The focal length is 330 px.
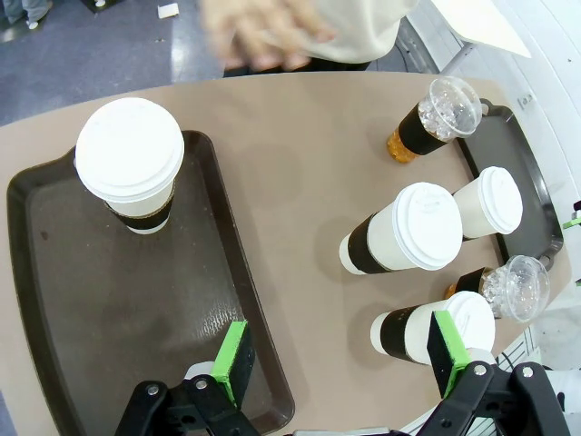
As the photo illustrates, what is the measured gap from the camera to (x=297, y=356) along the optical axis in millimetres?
394

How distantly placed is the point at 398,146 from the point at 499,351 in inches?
16.52

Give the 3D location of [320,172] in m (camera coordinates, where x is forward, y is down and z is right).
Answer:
(0.477, -0.074, 0.043)

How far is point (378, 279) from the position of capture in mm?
457

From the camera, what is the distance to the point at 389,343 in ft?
1.246

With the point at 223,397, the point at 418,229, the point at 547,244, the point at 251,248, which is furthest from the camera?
the point at 547,244

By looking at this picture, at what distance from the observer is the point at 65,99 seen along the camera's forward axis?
1.246 meters

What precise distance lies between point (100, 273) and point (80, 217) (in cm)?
7.7

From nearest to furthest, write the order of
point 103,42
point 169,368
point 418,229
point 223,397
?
point 223,397 < point 418,229 < point 169,368 < point 103,42

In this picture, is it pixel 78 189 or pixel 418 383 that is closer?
pixel 78 189

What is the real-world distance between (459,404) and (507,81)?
1989 millimetres

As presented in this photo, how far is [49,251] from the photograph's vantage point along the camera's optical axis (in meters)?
0.330

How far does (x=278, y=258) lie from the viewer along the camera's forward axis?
422 mm

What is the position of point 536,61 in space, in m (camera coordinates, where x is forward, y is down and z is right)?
(1.214, -0.840, 1.284)

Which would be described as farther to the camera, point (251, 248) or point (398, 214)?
point (251, 248)

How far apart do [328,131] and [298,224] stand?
166 mm

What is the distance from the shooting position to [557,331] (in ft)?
4.448

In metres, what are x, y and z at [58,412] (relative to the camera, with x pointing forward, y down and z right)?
(0.267, 0.221, -0.269)

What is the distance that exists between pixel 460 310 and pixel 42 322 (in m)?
0.467

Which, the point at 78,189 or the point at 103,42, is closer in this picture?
the point at 78,189

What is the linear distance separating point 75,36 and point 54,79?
0.326 m

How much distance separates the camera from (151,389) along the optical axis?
0.088m

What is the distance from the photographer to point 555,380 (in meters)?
1.254
